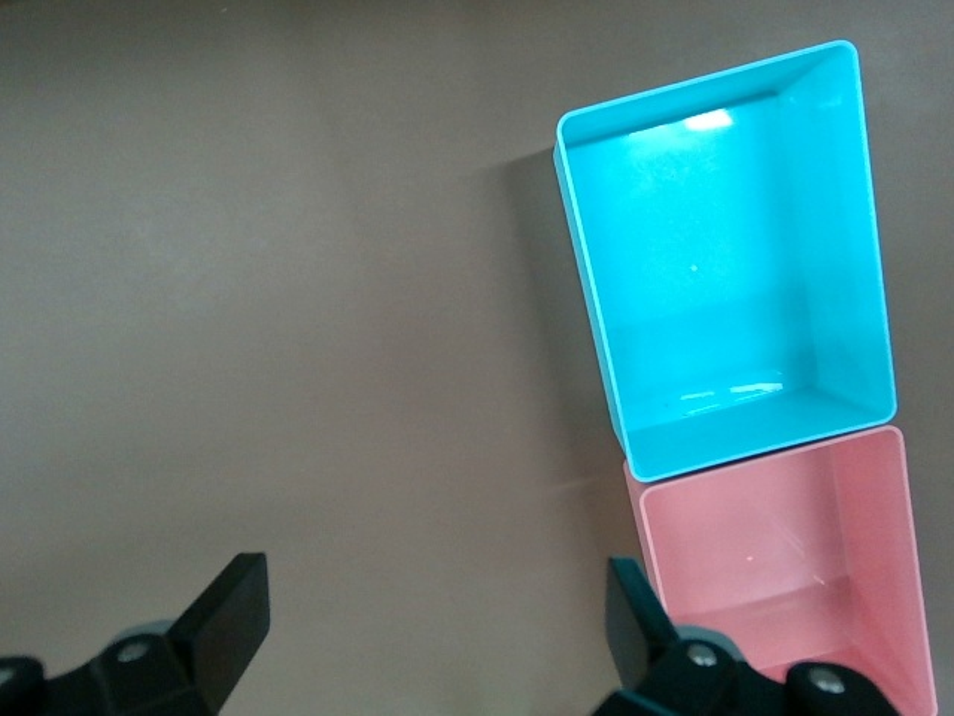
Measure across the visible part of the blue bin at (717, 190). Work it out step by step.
Physical span ≈ 32.2 cm
Opposite edges: (699, 78), (781, 448)
Apparent span = √((781 − 699)² + (448 − 78)²) = 379 px
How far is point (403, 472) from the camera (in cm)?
61.0
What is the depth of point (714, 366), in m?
0.59
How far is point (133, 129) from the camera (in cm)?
54.0
